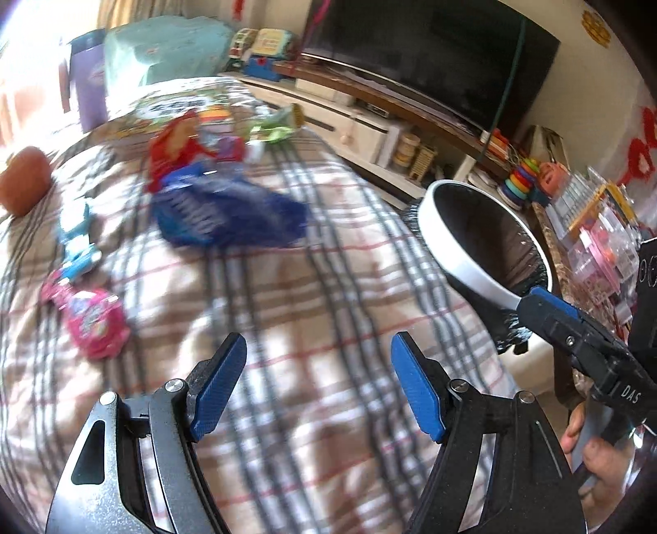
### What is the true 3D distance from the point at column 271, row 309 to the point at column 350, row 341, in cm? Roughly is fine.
Estimated: 6 cm.

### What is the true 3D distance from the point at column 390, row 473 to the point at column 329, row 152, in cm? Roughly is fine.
Estimated: 34 cm.

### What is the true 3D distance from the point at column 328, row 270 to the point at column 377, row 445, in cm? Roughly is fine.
Estimated: 13 cm.

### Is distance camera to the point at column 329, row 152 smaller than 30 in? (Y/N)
Y

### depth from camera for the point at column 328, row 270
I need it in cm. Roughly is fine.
About 19 cm from the camera.

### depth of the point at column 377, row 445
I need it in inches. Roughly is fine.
The camera is 5 in from the point at column 377, row 445.

